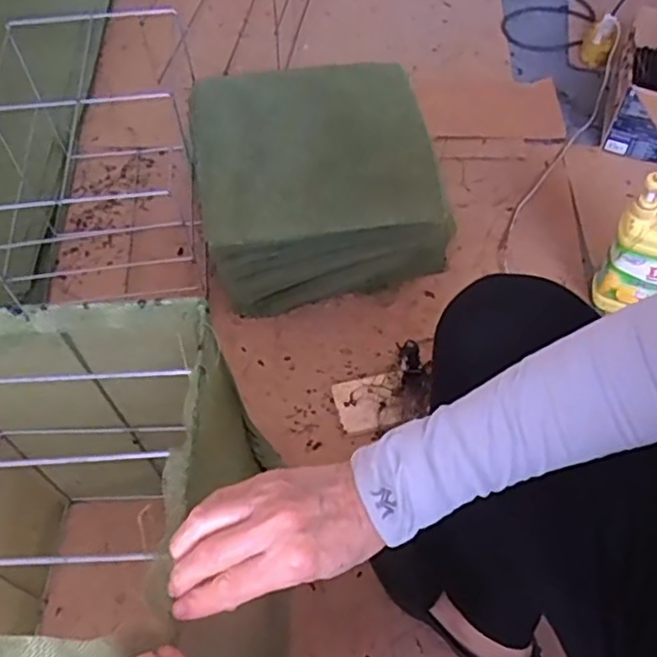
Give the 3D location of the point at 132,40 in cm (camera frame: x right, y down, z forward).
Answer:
(-40.7, -60.0, 135.4)

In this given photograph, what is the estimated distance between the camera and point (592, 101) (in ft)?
4.274

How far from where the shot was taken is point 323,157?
3.030 ft

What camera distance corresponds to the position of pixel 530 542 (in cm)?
48.7

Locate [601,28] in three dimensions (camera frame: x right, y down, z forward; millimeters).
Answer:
(561, -616, 1329)

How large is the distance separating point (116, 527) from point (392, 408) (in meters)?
0.395

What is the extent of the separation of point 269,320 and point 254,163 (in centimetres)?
23.5

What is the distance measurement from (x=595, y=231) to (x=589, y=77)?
0.441m

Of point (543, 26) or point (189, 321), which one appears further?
point (543, 26)

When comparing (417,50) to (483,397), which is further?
(417,50)

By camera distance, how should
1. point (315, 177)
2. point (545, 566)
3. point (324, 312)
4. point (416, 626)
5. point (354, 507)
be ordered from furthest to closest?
point (324, 312)
point (315, 177)
point (416, 626)
point (545, 566)
point (354, 507)

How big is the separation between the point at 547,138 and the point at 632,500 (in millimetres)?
914

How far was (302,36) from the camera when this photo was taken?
1.477m

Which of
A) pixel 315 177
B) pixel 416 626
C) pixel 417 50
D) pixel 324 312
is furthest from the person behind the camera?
pixel 417 50

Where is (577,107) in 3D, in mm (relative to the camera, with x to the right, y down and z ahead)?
(496, -440, 1289)

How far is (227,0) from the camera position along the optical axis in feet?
5.057

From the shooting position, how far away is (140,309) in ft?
1.723

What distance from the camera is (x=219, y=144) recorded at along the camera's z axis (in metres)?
0.944

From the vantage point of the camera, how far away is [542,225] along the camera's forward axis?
1.110 metres

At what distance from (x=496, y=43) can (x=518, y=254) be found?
62.2 centimetres

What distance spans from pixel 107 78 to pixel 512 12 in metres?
0.935

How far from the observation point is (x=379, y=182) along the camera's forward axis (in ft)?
2.973

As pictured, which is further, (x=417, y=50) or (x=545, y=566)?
(x=417, y=50)
